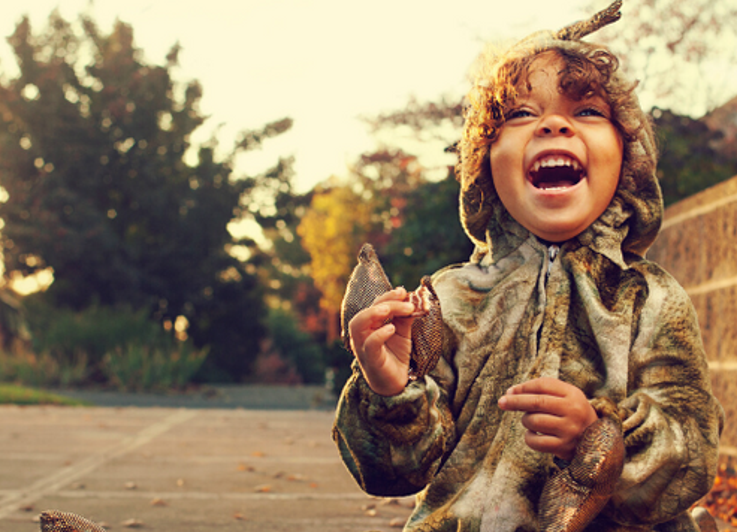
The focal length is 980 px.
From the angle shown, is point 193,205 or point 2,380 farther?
point 193,205

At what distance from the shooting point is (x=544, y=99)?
7.73 ft

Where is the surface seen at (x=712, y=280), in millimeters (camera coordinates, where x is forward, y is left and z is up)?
(6580, -2334, -97)

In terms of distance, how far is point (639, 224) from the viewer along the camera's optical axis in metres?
2.42

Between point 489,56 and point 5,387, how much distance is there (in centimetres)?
1395

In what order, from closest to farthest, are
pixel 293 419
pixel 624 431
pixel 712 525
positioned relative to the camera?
pixel 624 431
pixel 712 525
pixel 293 419

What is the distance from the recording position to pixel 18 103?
19344mm

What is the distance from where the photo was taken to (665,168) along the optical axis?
10754 millimetres

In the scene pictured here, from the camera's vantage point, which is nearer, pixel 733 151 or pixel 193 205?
pixel 733 151

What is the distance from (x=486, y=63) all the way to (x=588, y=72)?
0.32 m

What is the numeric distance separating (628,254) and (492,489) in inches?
29.0

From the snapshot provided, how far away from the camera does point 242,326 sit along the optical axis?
973 inches

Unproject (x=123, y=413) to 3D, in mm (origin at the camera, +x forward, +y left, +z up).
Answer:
(11543, 2894, -1743)

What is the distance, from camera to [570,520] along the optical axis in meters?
1.84

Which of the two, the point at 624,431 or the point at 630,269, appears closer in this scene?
the point at 624,431

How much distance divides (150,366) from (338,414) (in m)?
15.8

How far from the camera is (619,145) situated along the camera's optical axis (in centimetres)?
238

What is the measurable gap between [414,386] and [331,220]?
40.8 meters

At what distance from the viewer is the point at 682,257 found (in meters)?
7.20

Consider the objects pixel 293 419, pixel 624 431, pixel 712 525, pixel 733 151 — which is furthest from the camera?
pixel 733 151

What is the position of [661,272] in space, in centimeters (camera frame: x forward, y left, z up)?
(234, -70, -2)

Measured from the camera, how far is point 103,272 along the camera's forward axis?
19.5 metres

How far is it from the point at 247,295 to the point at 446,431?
74.8ft
